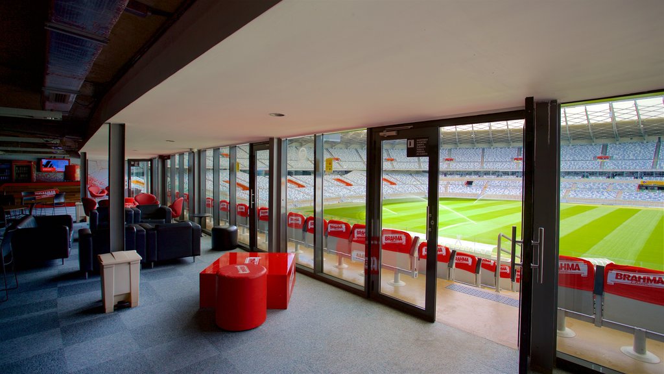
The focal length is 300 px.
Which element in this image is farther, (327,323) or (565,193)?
(327,323)

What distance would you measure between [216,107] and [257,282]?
1.97m

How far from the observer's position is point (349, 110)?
322 centimetres

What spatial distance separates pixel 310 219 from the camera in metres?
6.00

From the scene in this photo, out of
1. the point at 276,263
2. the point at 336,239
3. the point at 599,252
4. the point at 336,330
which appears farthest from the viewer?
the point at 599,252

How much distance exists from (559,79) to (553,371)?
8.36 ft

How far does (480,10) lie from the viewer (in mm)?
1165

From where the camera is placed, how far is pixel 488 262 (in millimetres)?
5090

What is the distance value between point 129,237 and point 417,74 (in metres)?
5.45

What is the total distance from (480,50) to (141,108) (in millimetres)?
3410

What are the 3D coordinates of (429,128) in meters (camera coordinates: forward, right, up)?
(3.67, 1.19, 0.71)

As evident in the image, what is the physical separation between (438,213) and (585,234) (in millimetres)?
11803

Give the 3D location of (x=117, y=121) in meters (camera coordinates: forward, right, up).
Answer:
(4.22, -3.02, 0.92)

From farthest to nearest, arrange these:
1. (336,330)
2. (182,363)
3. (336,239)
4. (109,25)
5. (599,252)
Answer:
1. (599,252)
2. (336,239)
3. (336,330)
4. (182,363)
5. (109,25)

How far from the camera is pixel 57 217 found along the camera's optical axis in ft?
22.7

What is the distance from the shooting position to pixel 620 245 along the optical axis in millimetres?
9656

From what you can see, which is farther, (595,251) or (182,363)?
(595,251)

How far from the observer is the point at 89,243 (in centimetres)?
491

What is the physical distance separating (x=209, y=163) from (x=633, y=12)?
10.2m

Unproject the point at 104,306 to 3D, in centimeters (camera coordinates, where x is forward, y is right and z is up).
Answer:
(378, -287, -150)

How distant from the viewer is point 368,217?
4.35 meters

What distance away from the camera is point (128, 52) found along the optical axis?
2906mm

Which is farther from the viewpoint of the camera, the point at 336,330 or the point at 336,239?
the point at 336,239
